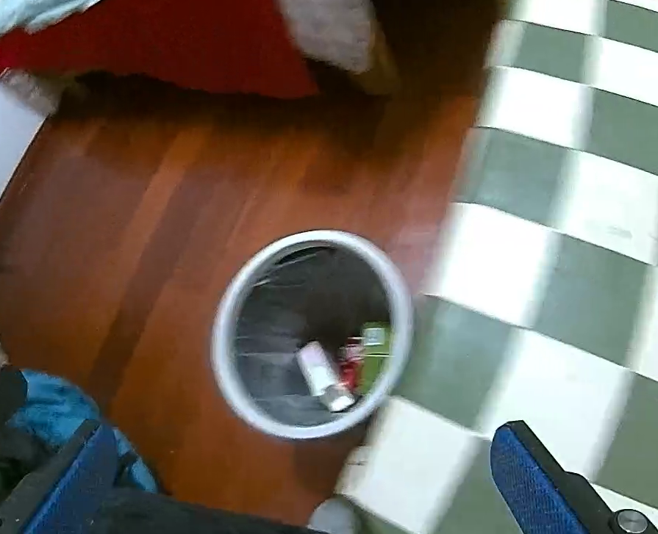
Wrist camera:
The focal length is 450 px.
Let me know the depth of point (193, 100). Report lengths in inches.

49.2

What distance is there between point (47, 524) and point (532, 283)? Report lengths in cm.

29.3

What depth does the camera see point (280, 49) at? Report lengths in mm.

827

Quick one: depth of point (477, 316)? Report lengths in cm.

28.9

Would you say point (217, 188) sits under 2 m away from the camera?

Yep

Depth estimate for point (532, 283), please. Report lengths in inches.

11.1

